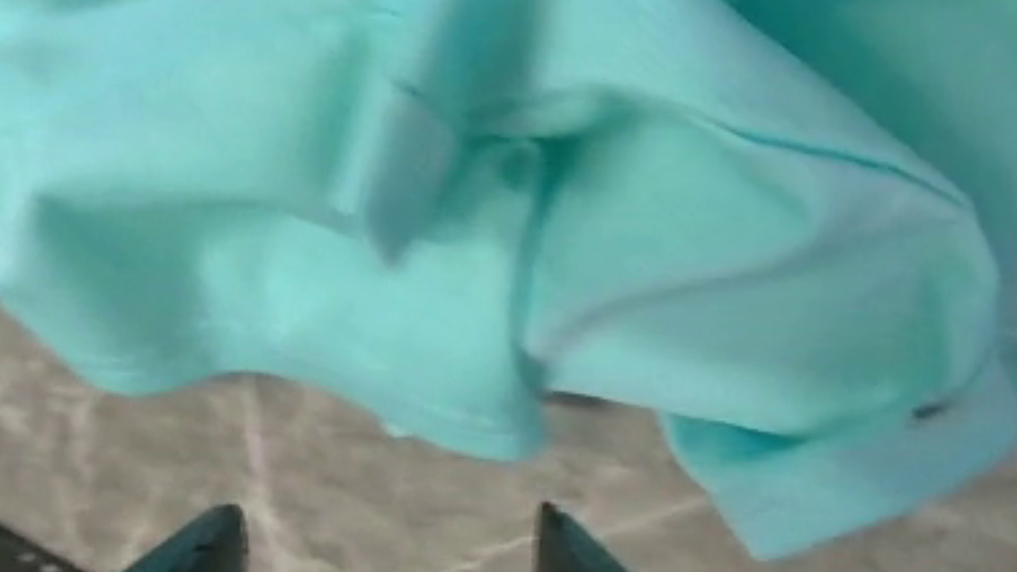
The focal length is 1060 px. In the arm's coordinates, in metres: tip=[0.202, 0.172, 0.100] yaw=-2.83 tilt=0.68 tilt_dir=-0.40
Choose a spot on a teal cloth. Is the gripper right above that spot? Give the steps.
Teal cloth: at (799, 109)
Where the gripper would land: (571, 379)
Gap right in the image ≈ 0.037 m
Gap up in the image ≈ 0.054 m
Image right, in the arm's axes = (cos(yaw), sin(yaw)) = (cos(-2.83), sin(-2.83)) = (-0.952, -0.307)
Image up, in the arm's axes = (-sin(yaw), cos(yaw)) = (0.307, -0.952)
Move = gap right × image right + gap up × image up = 0.037 × (-0.952, -0.307) + 0.054 × (0.307, -0.952) = (-0.019, -0.063) m
Goal = tip + move = (0.202, 0.172) + (-0.019, -0.063) = (0.183, 0.109) m
Length of the move = √((-0.019)² + (-0.063)²) = 0.066 m
Lined up (within 0.02 m)? 0.066 ≥ 0.02, so no
